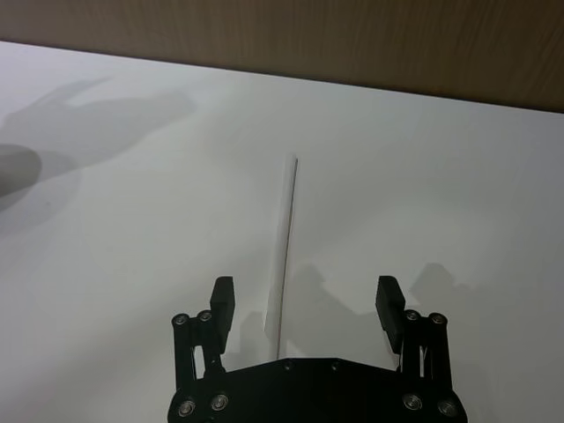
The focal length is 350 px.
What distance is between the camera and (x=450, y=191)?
280 mm

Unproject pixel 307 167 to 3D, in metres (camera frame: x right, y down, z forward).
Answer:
(0.020, -0.037, 0.292)

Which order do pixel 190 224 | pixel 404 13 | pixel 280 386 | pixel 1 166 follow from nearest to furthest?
pixel 280 386, pixel 190 224, pixel 1 166, pixel 404 13

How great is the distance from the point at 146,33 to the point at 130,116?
0.121 metres

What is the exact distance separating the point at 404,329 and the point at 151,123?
28.4 cm

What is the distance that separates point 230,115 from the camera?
1.100 ft

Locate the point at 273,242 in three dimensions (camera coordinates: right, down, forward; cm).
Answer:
(-0.7, 2.2, 24.2)

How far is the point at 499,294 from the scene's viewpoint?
223 millimetres

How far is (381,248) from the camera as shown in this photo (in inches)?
9.57

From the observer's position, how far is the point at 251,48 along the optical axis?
1.219ft

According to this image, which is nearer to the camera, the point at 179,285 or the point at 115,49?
the point at 179,285

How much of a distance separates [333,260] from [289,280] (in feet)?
0.111

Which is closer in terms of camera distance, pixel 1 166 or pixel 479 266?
pixel 479 266

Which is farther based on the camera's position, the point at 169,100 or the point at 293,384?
the point at 169,100

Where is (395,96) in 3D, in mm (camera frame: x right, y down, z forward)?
(117, -121, 362)

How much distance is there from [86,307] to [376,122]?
282mm

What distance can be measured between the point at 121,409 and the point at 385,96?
1.136 ft

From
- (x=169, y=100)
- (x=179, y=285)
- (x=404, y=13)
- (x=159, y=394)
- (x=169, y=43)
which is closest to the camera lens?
(x=159, y=394)

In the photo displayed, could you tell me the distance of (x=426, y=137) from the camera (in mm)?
322

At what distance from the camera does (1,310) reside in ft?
0.671

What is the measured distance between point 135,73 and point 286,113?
0.184m

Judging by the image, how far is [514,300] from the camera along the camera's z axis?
0.221 m

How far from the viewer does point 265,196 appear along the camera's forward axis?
0.270 meters
